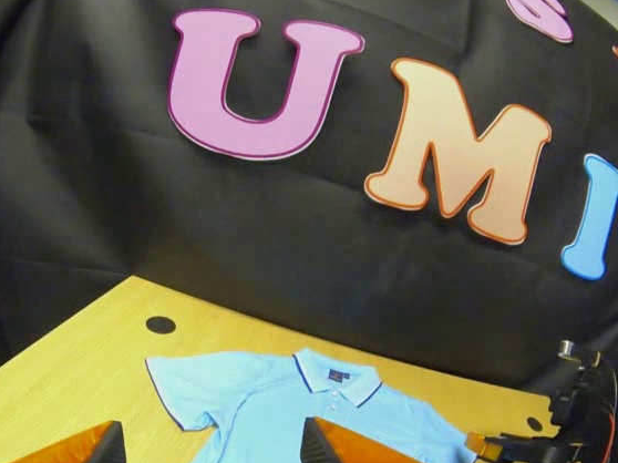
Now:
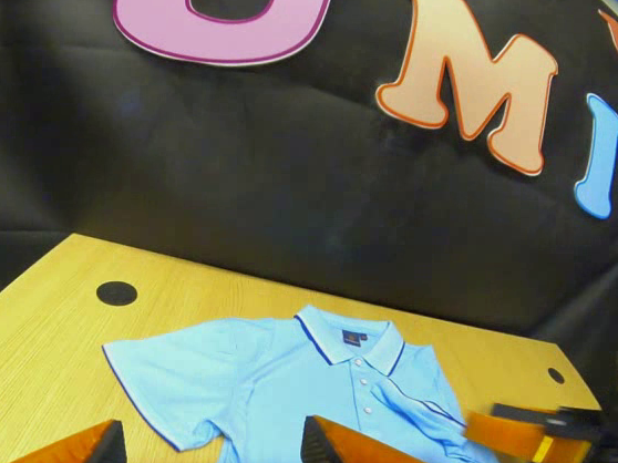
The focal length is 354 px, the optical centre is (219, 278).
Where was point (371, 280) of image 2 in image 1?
[364, 330]
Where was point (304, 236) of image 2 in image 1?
[308, 292]
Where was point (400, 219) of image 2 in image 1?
[388, 282]
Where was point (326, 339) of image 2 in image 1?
[313, 374]
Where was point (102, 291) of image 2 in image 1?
[150, 323]
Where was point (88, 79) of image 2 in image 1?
[150, 160]
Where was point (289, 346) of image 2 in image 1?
[282, 375]
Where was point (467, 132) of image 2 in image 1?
[447, 210]
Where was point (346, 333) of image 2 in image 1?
[332, 372]
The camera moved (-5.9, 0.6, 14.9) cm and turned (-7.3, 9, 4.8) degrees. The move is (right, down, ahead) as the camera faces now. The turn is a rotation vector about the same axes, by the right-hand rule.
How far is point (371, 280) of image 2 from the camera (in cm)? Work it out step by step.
Match in image 1: (364, 330)
Lens distortion: too large to triangulate
Estimated depth ≈ 51.5 cm
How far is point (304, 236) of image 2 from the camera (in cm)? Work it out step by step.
Match in image 1: (308, 292)
Lens distortion: too large to triangulate
Estimated depth ≈ 48.7 cm
